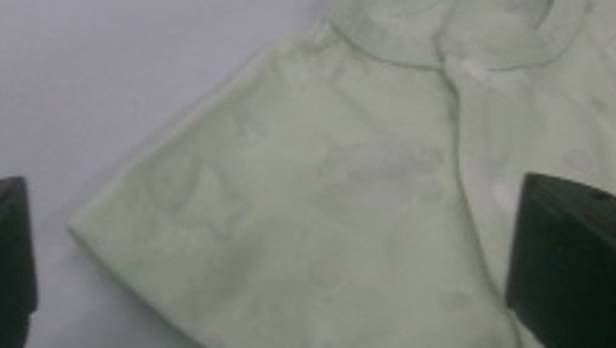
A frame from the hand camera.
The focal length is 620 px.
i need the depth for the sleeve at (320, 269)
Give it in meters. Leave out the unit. 0.147
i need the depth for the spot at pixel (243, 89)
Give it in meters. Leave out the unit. 0.172
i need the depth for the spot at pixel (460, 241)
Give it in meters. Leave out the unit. 0.162
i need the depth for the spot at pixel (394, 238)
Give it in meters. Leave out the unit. 0.158
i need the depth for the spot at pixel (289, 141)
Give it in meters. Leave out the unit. 0.167
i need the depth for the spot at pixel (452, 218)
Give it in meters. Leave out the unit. 0.165
